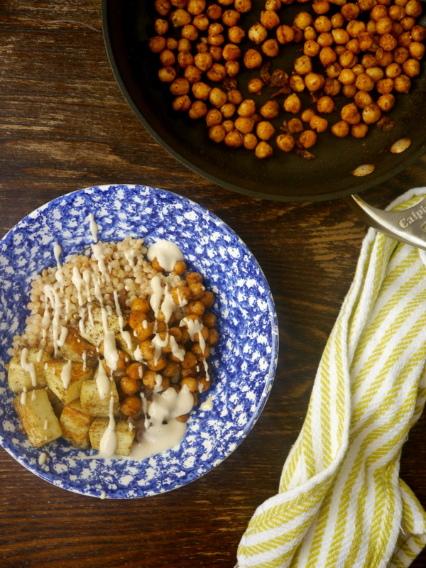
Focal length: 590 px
The estimated width of the diced potato seen at (37, 417) is 2.4 cm.
The overall length of the diced potato seen at (37, 417) works out to 3.8 cm.
The estimated depth of the diced potato seen at (37, 417) from the camera is 41.6 cm.
